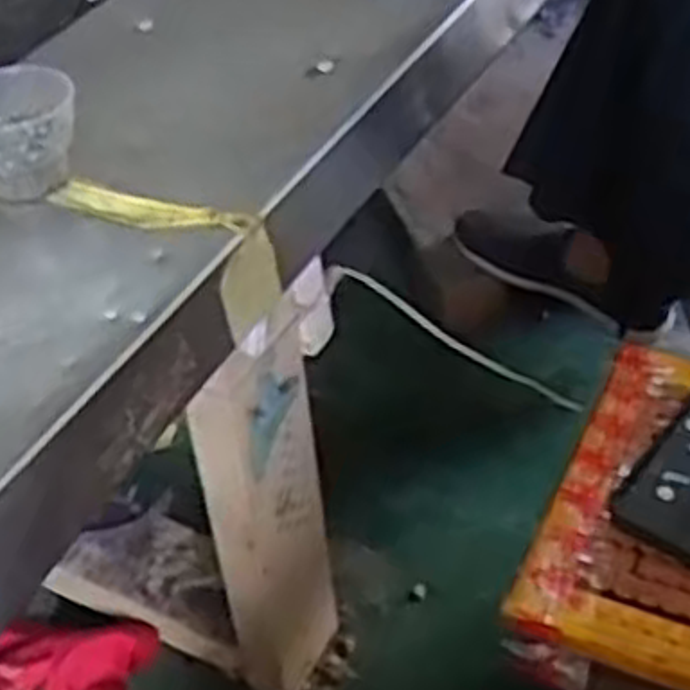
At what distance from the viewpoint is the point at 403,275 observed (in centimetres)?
157.5

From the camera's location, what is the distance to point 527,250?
1.490 meters

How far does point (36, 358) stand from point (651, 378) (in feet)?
1.508

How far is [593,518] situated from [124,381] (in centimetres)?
34.4

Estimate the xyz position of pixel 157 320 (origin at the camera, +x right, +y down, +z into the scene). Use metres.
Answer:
(-0.083, -0.011, 0.533)

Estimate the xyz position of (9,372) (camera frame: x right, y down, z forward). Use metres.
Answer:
(-0.144, 0.011, 0.519)

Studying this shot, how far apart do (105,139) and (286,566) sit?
47.9 centimetres

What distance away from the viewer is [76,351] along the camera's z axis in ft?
1.721

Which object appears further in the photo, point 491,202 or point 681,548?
point 491,202

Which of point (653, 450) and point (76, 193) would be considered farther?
point (653, 450)

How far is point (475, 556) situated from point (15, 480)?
918 mm

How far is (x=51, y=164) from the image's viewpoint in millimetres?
606

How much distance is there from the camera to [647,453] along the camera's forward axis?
0.771m

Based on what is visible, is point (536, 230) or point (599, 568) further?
point (536, 230)

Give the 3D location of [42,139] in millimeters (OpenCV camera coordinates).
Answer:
(-154, -105, 607)

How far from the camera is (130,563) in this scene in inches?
48.07

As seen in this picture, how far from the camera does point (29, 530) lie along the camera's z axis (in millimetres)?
479

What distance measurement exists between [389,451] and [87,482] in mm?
879

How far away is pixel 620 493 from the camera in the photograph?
0.740 meters

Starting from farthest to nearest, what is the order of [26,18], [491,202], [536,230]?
[491,202] > [536,230] > [26,18]

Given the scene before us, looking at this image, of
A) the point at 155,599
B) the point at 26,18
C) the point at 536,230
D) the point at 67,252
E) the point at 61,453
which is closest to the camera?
the point at 61,453

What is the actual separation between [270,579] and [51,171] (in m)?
0.502

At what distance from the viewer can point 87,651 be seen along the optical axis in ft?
3.907
